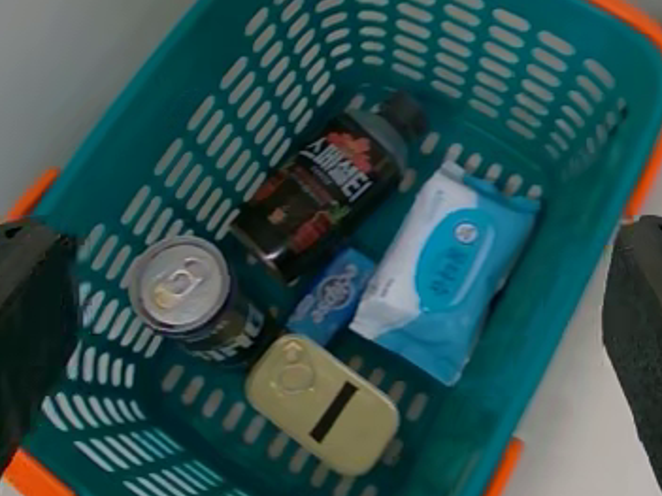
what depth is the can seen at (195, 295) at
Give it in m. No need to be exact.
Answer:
I'd estimate 0.41 m.
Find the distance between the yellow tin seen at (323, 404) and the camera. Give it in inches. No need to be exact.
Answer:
Roughly 19 in.
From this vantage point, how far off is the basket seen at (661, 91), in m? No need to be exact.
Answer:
0.38 m from the camera.
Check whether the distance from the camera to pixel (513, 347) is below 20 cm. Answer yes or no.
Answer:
no
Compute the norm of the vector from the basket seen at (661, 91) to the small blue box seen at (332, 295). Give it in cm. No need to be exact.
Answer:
They're about 26 cm apart.
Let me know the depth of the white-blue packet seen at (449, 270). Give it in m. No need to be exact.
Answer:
Somewhere near 0.51 m.
